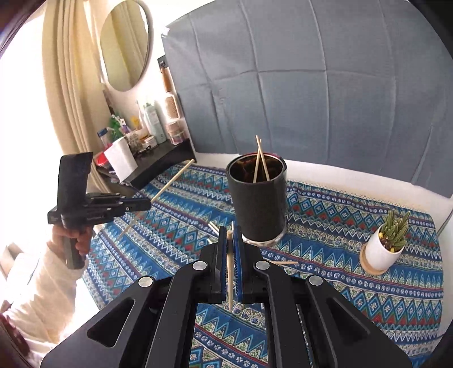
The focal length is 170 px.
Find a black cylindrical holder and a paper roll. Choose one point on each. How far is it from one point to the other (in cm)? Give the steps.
Black cylindrical holder: pixel (259, 198), depth ≈ 27.6 cm
Paper roll: pixel (122, 158), depth ≈ 59.8 cm
Gap in the image plane ≈ 48.8 cm
Depth gap = 59.8 - 27.6 = 32.2 cm
Straight-line distance = sqrt(gap in the image plane^2 + depth gap^2) = sqrt(48.8^2 + 32.2^2) = 58.5 cm
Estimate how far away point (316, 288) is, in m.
0.06
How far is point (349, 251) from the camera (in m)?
0.28
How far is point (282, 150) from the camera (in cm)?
57.1
